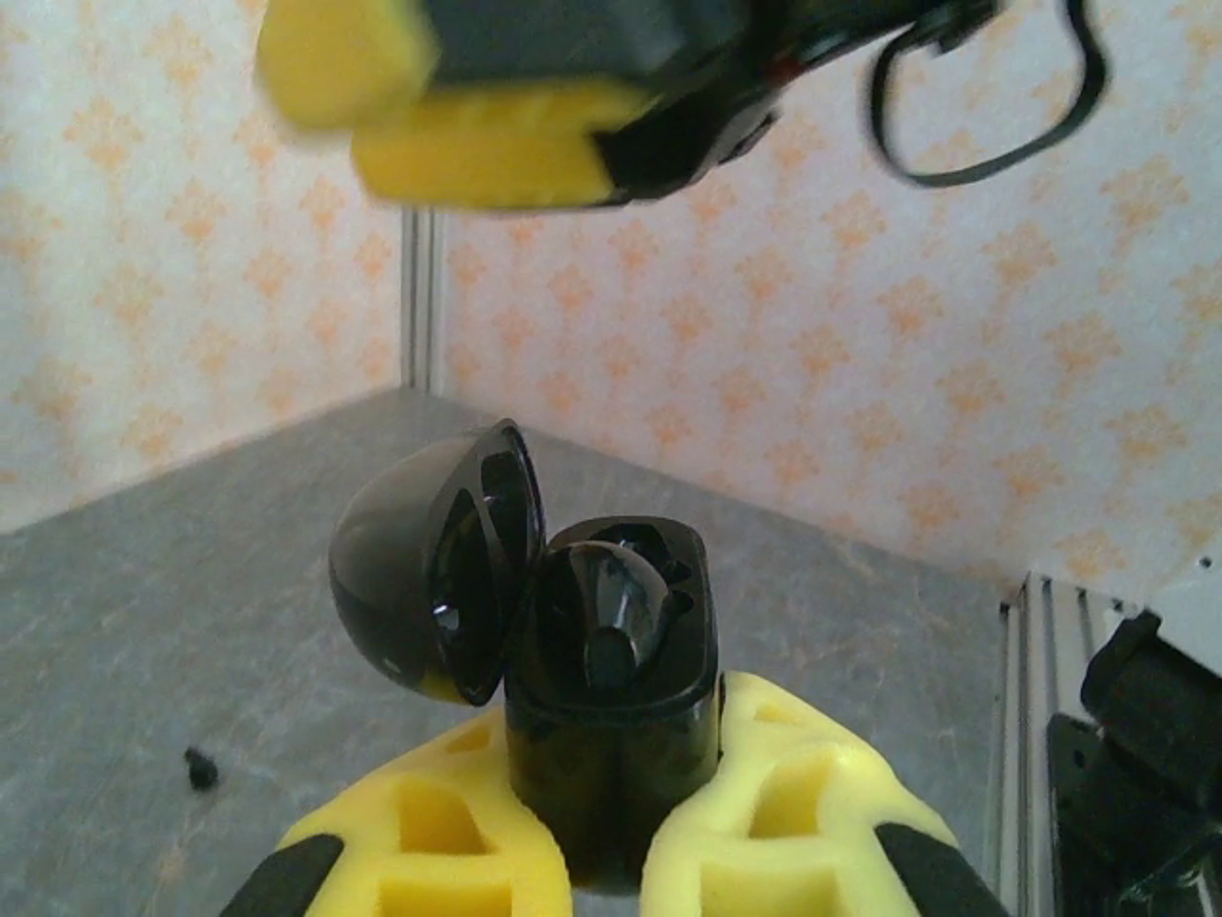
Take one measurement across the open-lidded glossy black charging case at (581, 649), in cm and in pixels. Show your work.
True span ~ 4.3 cm
Edge pixels: (406, 460), (704, 782)
Apparent span = sqrt((704 - 406)**2 + (782 - 460)**2) = 439 px
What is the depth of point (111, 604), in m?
0.516
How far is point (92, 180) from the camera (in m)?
0.573
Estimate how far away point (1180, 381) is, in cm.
60.9
